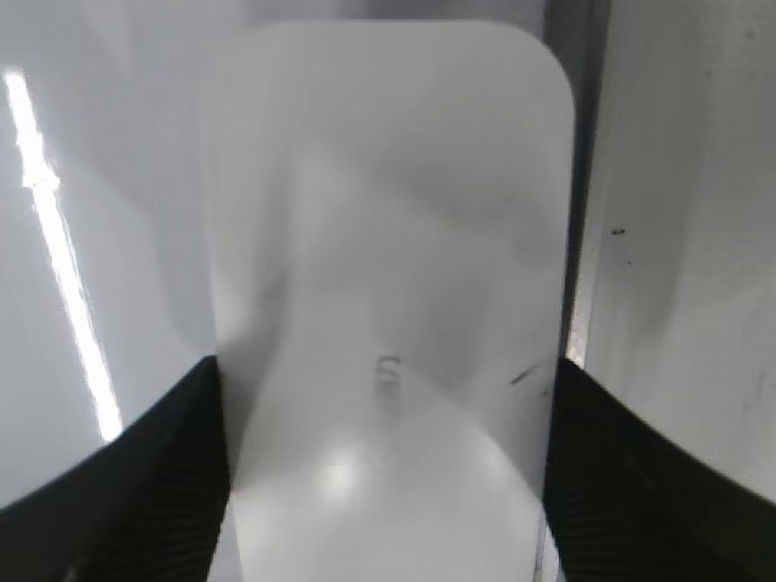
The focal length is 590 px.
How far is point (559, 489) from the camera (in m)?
0.105
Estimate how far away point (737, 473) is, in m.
0.186
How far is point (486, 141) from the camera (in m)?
0.093
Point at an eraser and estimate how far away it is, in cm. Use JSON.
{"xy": [388, 181], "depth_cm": 9.5}
